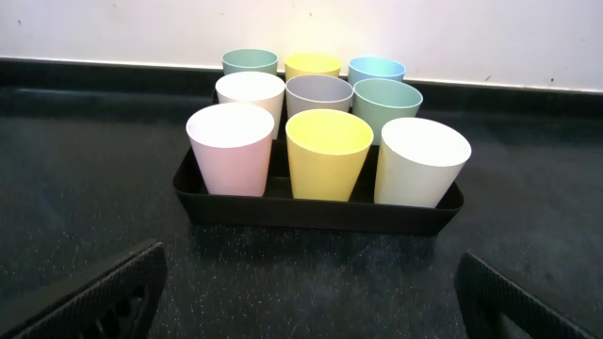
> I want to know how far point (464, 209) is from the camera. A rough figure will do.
32 cm
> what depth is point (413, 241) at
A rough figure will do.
29 cm
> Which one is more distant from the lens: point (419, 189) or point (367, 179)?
point (367, 179)
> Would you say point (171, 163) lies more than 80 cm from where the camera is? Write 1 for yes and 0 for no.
0
